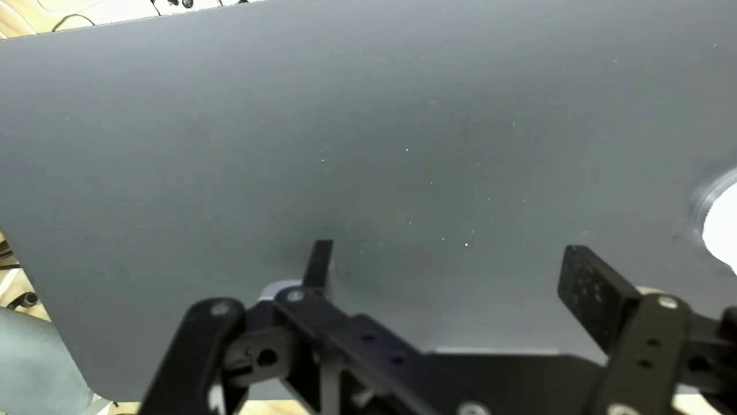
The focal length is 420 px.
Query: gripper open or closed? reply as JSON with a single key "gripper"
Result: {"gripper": "open"}
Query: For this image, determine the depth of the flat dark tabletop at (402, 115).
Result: 56.7 cm
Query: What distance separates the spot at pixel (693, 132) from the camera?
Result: 54.6 cm
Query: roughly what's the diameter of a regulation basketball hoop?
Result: A regulation basketball hoop is about 46 cm (18 inches) across on the inside.
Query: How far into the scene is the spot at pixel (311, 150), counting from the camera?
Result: 60.0 cm
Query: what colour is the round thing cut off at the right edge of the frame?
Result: Bright white
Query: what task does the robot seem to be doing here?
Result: No clear task is visible; the gripper is just over a mostly bare surface.
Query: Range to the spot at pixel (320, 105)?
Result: 57.1 cm
